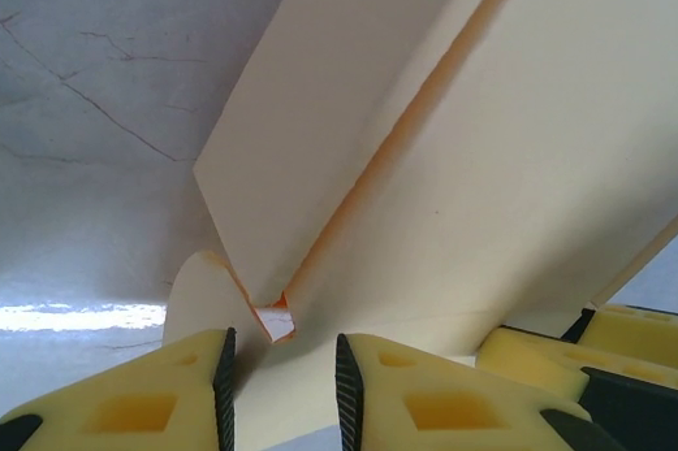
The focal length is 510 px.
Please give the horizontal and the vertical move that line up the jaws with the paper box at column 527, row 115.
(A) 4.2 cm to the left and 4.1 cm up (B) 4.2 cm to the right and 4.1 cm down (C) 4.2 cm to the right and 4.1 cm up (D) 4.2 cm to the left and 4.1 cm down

C

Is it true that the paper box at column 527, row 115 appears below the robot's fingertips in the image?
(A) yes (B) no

B

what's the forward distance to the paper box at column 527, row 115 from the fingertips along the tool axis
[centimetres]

1.7 cm

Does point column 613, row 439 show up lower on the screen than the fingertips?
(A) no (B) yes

B

